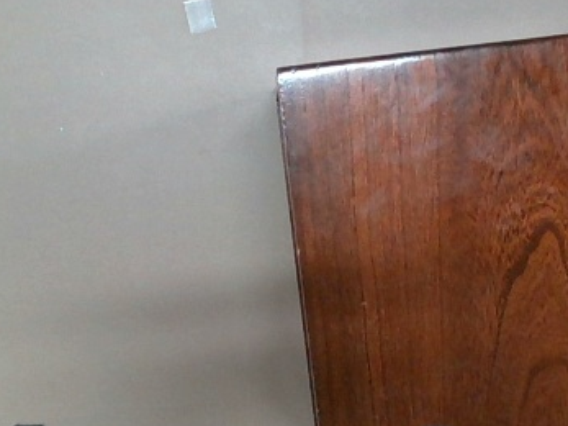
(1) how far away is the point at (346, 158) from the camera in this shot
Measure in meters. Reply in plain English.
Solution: Estimated at 0.388 meters.
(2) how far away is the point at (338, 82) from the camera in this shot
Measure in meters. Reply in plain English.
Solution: Estimated at 0.383 meters.
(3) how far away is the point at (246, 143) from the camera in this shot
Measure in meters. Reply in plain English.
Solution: Estimated at 0.596 meters.
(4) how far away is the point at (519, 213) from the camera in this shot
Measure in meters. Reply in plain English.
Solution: Estimated at 0.395 meters.
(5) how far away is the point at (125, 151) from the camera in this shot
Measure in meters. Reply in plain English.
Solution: Estimated at 0.593 meters.
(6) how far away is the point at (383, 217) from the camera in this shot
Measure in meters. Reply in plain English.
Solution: Estimated at 0.393 meters.
